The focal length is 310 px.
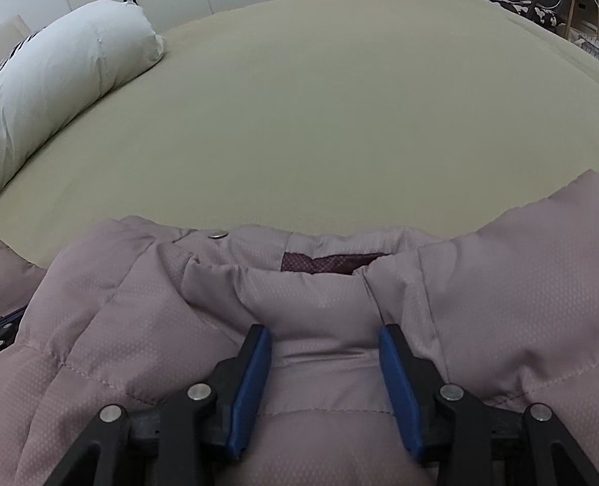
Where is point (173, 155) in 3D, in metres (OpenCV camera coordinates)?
(-0.115, -0.079, 0.261)

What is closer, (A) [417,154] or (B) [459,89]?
(A) [417,154]

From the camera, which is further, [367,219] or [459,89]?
[459,89]

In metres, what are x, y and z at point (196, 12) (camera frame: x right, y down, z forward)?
(-0.622, -1.314, 1.372)

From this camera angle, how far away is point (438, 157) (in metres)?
0.178

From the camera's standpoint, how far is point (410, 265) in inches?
4.90

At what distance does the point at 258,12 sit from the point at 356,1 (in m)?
0.271

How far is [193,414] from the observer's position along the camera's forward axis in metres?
0.066

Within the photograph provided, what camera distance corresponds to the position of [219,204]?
200 millimetres

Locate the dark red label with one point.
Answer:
(328, 261)

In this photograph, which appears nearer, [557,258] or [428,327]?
[557,258]

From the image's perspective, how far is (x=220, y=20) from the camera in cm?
73.9

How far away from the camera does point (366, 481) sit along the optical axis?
0.229ft

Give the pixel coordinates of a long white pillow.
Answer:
(37, 104)

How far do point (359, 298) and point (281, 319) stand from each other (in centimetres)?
3.1

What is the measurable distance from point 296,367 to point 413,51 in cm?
36.1

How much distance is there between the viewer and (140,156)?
282mm

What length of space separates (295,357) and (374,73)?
0.912 ft

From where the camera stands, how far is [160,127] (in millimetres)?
313

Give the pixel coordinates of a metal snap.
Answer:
(217, 235)
